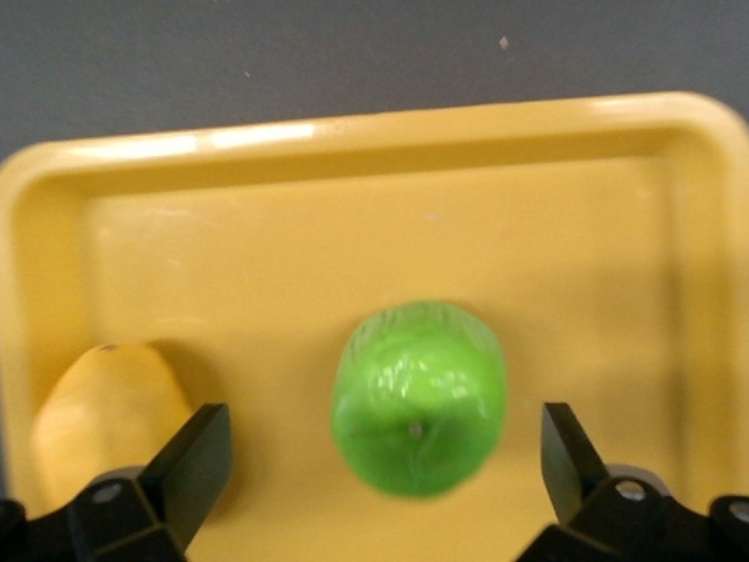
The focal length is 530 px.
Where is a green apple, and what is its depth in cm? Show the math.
Pixel: (421, 387)
Endpoints: (333, 398), (505, 398)
Size in pixels = 505 - 333 = 172 px
True size: about 6.1 cm
Depth = focal length * true size / size in pixels = 530 * 6.1 / 172 = 18.8 cm
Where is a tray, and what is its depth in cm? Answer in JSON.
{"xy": [596, 225], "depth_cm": 24.1}
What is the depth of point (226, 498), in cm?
25.4
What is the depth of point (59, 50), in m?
0.247
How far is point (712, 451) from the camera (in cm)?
23.1
